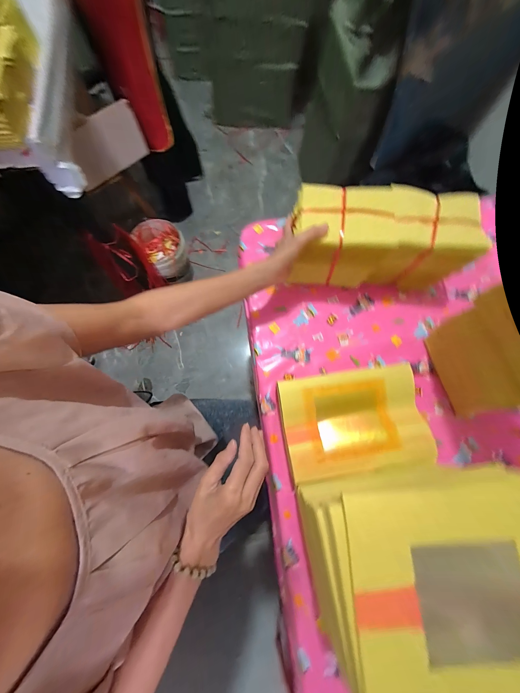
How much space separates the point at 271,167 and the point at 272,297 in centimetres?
148.9

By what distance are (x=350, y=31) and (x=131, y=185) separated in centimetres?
113.1

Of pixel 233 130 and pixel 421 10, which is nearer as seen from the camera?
pixel 421 10

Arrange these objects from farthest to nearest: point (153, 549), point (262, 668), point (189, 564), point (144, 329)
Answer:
point (262, 668) → point (144, 329) → point (189, 564) → point (153, 549)

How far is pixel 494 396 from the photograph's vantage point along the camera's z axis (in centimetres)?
36.8

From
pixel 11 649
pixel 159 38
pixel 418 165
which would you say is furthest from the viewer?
pixel 159 38

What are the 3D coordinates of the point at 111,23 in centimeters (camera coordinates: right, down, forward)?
(-51.8, -113.1, 80.6)

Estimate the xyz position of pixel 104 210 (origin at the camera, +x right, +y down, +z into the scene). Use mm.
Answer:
(-780, -680, 1157)

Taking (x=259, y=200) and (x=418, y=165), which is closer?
(x=418, y=165)

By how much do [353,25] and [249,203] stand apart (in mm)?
804

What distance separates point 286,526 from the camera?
0.40m

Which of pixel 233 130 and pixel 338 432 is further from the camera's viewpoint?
pixel 233 130

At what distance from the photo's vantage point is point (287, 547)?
396 millimetres

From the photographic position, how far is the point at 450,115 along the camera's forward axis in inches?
30.21

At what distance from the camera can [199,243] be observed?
4.538ft

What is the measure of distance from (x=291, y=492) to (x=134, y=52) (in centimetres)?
156.2

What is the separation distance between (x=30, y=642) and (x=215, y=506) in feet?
0.50

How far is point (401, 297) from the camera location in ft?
1.68

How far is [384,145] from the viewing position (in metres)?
0.90

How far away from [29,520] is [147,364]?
1156 mm

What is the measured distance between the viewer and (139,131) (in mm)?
850

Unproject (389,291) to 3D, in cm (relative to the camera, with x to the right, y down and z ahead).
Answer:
(28.7, -12.1, 51.2)

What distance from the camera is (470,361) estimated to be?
37.9 centimetres
